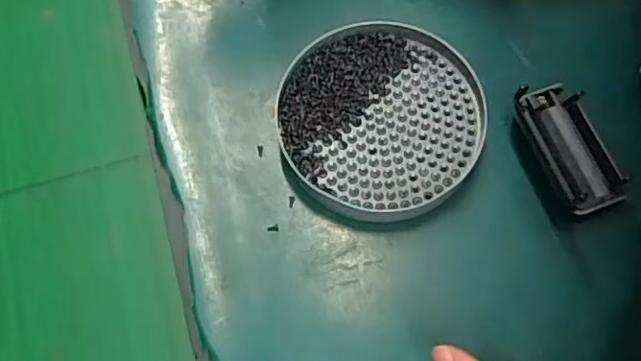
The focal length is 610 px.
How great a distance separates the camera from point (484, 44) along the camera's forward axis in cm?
37.2

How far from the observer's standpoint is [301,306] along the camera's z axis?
318 millimetres

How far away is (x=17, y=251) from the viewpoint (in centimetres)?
34.5

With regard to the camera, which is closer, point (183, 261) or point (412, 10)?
point (183, 261)

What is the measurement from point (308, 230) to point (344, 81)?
88 millimetres

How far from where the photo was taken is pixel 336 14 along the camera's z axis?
0.389 meters

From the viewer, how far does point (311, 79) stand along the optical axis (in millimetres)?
349

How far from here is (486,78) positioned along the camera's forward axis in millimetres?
362

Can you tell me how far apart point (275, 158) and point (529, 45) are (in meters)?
0.170

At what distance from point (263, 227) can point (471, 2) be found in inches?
7.59

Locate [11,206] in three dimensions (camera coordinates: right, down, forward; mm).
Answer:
(-176, 15, 354)

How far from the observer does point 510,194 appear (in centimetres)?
34.1

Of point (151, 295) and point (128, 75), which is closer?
point (151, 295)

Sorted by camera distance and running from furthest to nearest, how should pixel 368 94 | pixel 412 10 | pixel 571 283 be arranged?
pixel 412 10 > pixel 368 94 > pixel 571 283

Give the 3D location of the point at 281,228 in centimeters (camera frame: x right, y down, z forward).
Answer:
(-2.1, 2.6, 33.4)

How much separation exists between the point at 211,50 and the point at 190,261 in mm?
132

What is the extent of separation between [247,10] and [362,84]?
9.5cm

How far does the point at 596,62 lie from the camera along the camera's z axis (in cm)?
36.5

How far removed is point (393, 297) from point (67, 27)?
26.2cm

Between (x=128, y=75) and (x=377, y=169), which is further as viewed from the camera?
(x=128, y=75)

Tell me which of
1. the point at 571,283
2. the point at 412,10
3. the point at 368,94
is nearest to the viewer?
the point at 571,283

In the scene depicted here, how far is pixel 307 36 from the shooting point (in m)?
0.384

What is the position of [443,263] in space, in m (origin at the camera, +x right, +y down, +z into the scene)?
(0.067, 0.045, 0.327)
